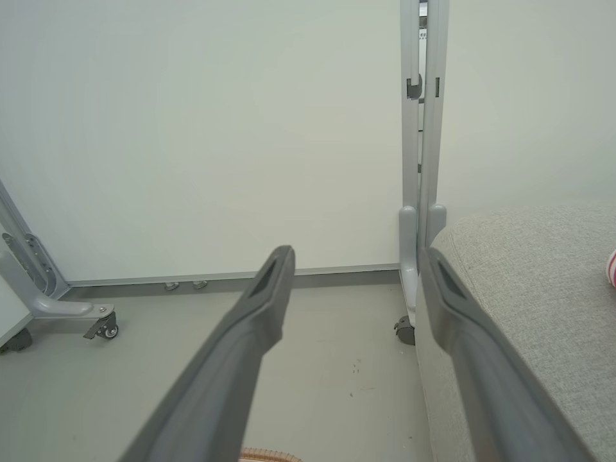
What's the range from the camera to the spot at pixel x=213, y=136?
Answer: Approximately 0.687 m
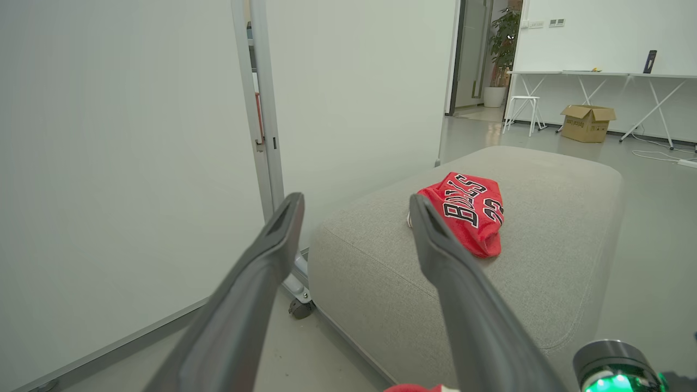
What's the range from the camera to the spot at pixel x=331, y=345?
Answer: Approximately 0.694 m
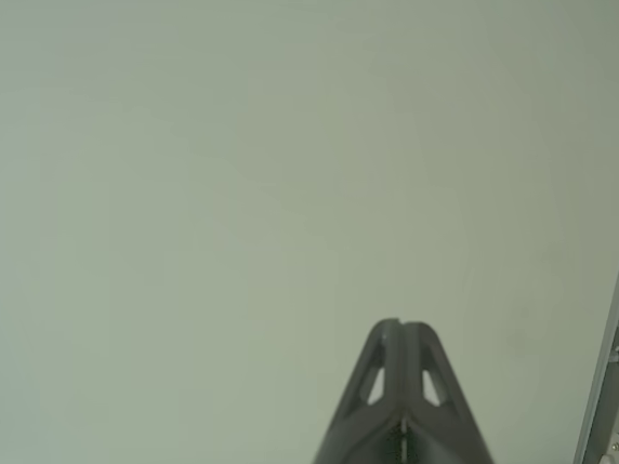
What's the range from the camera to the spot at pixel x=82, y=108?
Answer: Approximately 0.757 m
